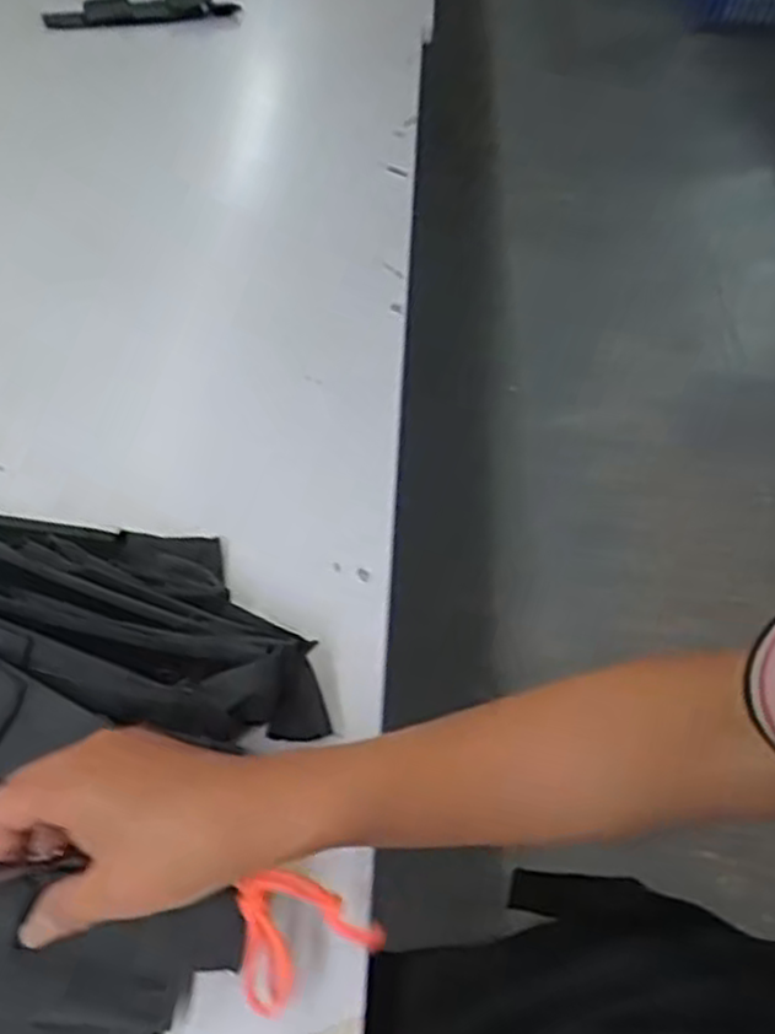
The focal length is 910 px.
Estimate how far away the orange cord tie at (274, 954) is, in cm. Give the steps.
Endpoints: (275, 869), (274, 1017)
Physical size ≈ 6.0 cm
Size in pixels = √((275 - 274)² + (1017 - 869)²) = 148 px
Depth = focal length · physical size / size in pixels = 910 · 6.0 / 148 = 36.9 cm
